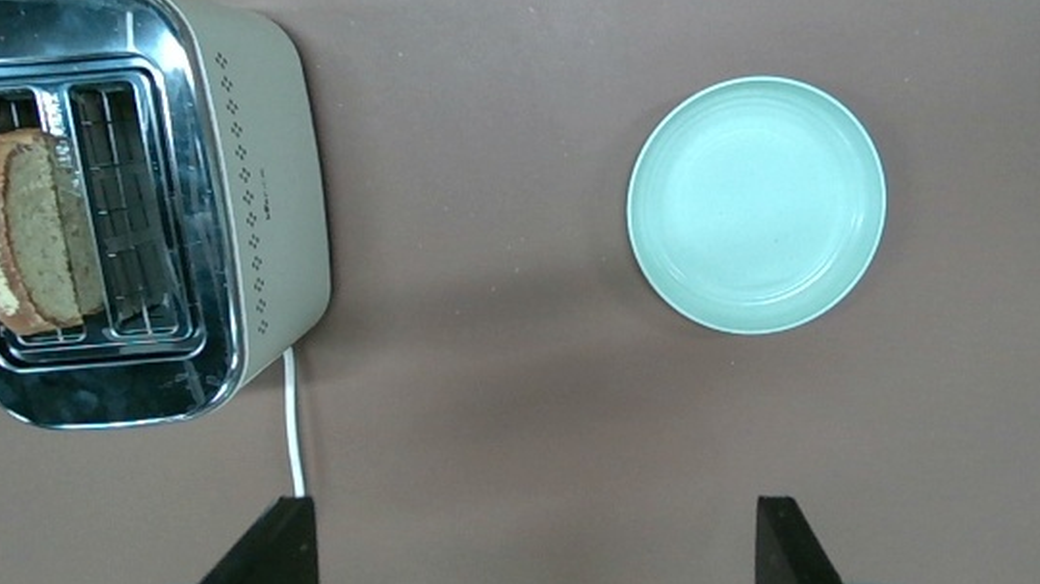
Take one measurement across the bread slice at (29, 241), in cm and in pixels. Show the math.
True size ~ 10.2 cm
Edge pixels: (4, 133), (50, 330)
Size in pixels = sqrt((50 - 4)**2 + (330 - 133)**2) = 202 px
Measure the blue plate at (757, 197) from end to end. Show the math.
True size ~ 19.8 cm
Edge pixels: (628, 205), (884, 205)
Size in pixels = 884 - 628 = 256 px
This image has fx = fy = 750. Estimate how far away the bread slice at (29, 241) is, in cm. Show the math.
Depth = focal length * true size / size in pixels = 750 * 10.2 / 202 = 37.9 cm
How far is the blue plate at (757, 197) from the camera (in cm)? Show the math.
Depth = focal length * true size / size in pixels = 750 * 19.8 / 256 = 58.0 cm
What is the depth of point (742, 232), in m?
0.592
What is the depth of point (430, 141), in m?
0.579
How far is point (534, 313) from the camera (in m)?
0.605
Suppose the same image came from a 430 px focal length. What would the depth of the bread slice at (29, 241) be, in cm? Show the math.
Depth = focal length * true size / size in pixels = 430 * 10.2 / 202 = 21.7 cm
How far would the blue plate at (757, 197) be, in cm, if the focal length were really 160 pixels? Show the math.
Depth = focal length * true size / size in pixels = 160 * 19.8 / 256 = 12.4 cm
